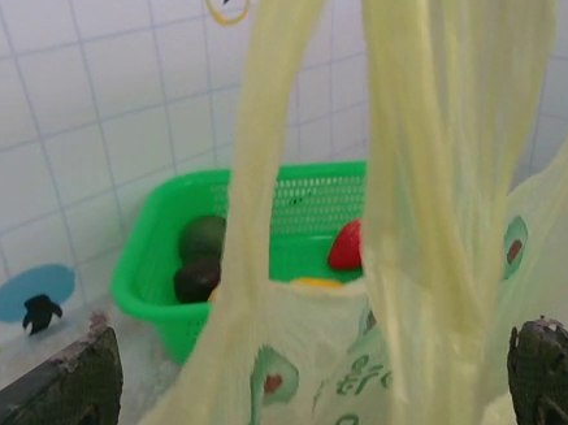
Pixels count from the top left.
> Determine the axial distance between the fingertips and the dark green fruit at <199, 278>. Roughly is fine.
340 millimetres
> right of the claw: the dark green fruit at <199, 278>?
No
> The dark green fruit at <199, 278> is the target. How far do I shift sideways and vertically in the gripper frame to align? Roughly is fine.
Left: 114 millimetres / down: 255 millimetres
